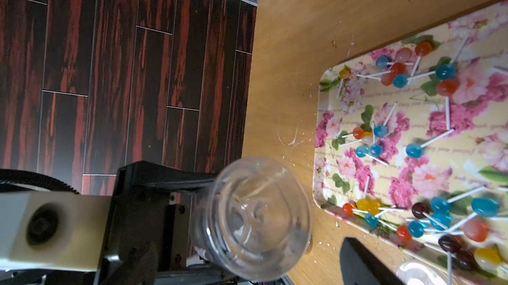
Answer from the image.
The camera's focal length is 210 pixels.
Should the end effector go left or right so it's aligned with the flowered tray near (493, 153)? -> right
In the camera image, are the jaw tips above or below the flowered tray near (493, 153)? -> below
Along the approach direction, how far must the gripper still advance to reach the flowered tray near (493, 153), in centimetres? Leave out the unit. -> 8.7
